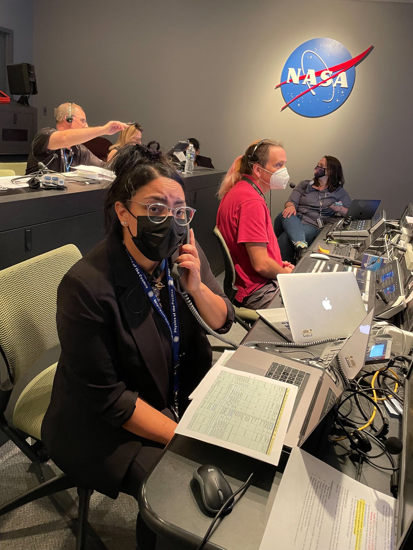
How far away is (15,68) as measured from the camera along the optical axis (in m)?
4.75

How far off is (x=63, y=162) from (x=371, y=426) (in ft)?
9.30

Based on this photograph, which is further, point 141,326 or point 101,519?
point 101,519

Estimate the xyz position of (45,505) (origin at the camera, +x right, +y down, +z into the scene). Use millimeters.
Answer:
(-631, 902, 1529)

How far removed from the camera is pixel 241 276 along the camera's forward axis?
2.19 m

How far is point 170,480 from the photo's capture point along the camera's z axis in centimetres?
82

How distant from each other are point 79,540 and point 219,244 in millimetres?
1443

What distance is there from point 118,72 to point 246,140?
2.00m

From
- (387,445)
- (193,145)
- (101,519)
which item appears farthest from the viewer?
(193,145)

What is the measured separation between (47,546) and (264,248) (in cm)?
157

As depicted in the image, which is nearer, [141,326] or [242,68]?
[141,326]

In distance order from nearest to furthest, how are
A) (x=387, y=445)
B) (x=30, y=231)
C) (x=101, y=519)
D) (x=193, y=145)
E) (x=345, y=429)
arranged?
1. (x=387, y=445)
2. (x=345, y=429)
3. (x=101, y=519)
4. (x=30, y=231)
5. (x=193, y=145)

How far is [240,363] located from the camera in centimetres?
115

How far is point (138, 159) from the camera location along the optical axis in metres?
1.15

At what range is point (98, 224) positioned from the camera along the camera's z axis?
244 cm

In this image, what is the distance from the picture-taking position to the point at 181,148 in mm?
3736

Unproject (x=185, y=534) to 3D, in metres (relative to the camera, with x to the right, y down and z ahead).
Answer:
(-0.04, 0.47, 0.71)

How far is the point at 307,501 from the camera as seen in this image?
2.55ft

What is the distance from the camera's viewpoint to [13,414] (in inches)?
50.8

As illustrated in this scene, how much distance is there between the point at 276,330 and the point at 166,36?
4.96m

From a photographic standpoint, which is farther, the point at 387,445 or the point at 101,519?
the point at 101,519

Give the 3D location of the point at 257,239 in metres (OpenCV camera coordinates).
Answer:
(0.27, -0.19, 2.05)

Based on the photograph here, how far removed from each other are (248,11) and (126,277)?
496cm
